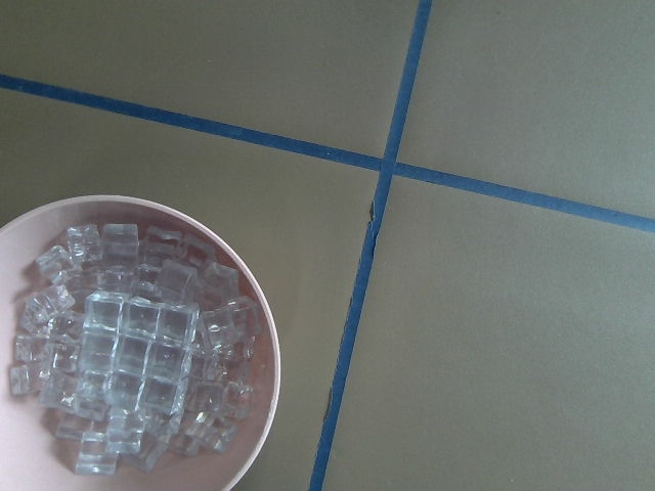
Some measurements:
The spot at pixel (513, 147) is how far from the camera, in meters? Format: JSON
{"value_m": 0.371}
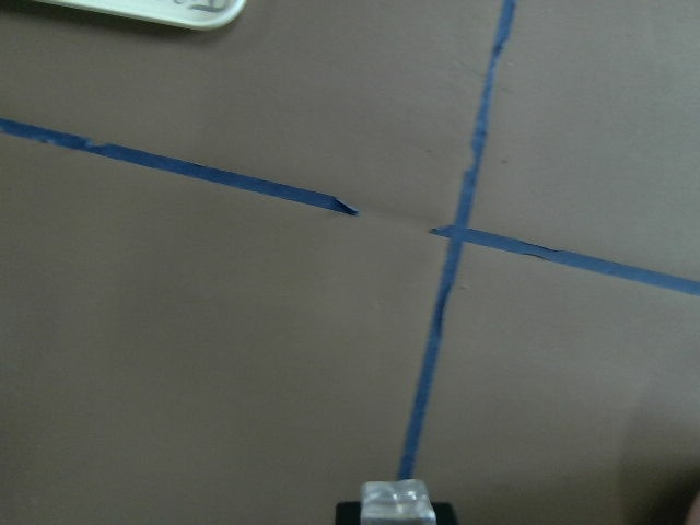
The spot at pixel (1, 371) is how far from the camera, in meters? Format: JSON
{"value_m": 0.356}
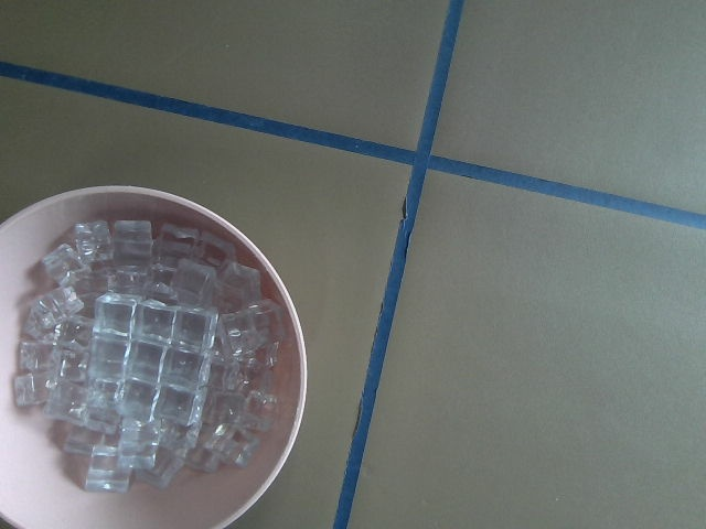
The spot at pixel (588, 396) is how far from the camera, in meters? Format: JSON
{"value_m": 0.375}
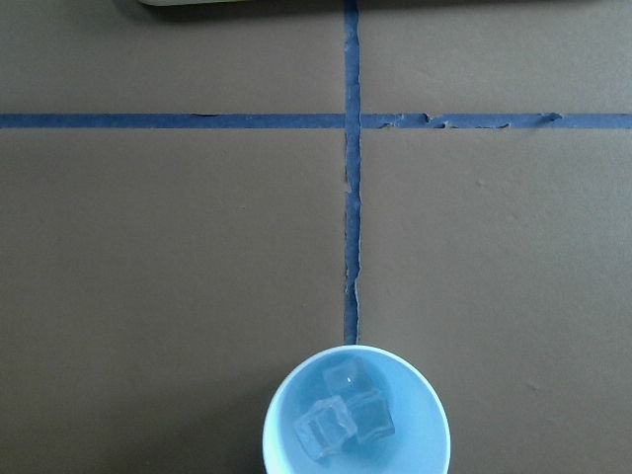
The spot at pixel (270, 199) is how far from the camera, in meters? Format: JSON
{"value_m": 0.288}
